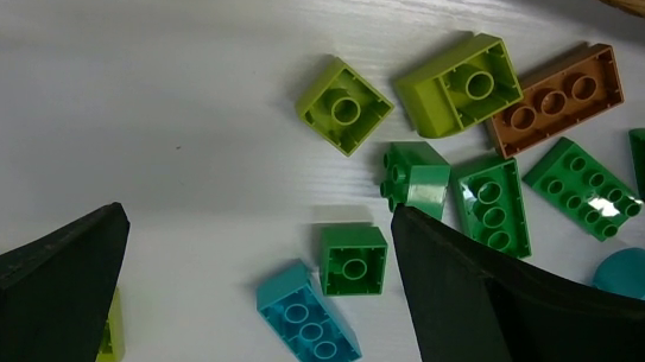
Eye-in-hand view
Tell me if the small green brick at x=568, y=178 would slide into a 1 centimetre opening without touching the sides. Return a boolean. False
